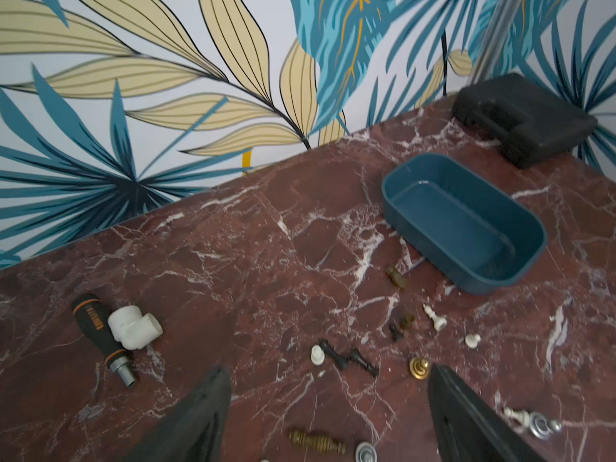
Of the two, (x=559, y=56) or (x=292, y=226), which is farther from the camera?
(x=559, y=56)

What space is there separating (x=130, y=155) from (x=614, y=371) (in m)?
0.79

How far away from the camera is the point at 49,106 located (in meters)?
0.38

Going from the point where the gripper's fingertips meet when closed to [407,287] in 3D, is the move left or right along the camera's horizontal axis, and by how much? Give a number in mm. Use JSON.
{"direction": "right", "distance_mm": 153}

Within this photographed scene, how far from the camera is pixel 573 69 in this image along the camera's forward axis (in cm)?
51.8

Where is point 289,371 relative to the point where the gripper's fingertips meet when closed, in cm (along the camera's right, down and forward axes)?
(-3.1, 13.0, 26.2)

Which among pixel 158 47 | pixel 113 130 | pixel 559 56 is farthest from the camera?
pixel 559 56

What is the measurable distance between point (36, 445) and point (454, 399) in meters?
0.50

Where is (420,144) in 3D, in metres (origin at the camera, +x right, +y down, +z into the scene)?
(0.265, -0.190, 0.585)

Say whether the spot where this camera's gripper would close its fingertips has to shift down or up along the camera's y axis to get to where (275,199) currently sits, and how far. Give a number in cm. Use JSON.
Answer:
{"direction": "up", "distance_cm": 10.9}

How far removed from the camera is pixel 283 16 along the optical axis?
0.43 meters

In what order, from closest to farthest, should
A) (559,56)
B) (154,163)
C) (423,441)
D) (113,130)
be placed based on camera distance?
(423,441) → (113,130) → (154,163) → (559,56)

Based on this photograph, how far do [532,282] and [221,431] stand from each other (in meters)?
0.49

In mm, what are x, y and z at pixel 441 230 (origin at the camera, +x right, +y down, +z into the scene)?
(244, -1, 453)

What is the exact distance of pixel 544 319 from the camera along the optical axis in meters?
0.36

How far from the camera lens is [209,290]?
432 millimetres

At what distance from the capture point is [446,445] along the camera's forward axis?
0.08 meters

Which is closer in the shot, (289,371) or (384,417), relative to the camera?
(384,417)

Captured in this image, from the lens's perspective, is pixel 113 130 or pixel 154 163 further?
pixel 154 163

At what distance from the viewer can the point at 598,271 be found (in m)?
0.39

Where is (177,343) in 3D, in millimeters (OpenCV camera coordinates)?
(-187, 152, 391)

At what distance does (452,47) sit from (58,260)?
93.6cm

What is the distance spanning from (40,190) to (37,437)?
1.085 ft

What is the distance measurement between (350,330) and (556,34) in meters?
0.74

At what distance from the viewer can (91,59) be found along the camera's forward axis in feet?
1.21

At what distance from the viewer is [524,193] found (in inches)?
19.20

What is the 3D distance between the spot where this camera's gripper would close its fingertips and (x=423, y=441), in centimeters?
30.8
